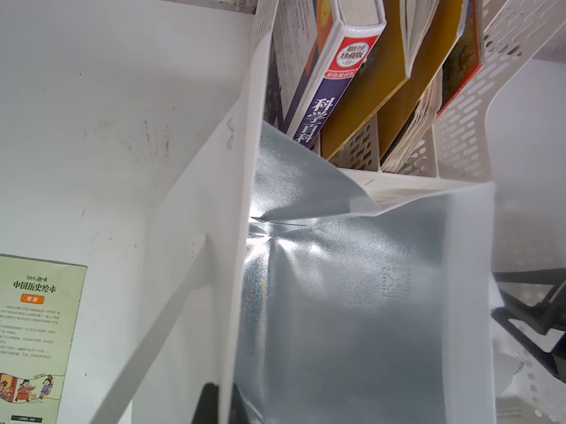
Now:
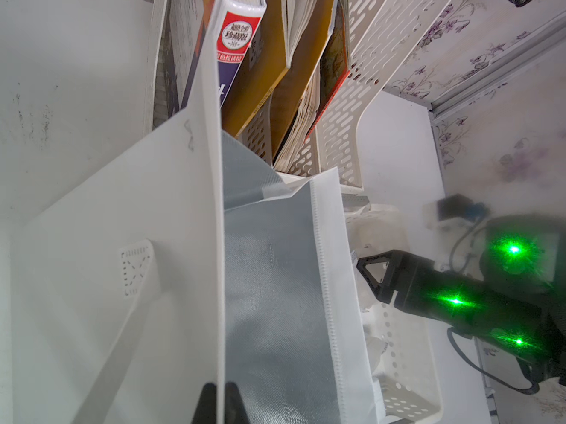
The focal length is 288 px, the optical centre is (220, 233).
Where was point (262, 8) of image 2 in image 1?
[381, 26]
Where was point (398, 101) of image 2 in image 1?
[550, 68]
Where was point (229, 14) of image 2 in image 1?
[346, 39]
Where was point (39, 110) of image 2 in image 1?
[162, 131]
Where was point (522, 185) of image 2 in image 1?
out of view
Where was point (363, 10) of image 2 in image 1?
out of view
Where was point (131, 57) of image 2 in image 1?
[234, 71]
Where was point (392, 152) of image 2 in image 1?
[537, 133]
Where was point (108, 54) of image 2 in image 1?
[214, 72]
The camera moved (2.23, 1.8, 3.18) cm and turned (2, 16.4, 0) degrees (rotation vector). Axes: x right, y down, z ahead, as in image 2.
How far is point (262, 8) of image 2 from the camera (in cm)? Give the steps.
Match in image 1: (381, 26)
Lens distortion: small, but non-square pixels can throw off triangulation
Estimated depth ≈ 20.3 cm
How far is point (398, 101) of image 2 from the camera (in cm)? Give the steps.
Match in image 1: (550, 68)
Lens distortion: small, but non-square pixels can throw off triangulation
Estimated depth ≈ 68.9 cm
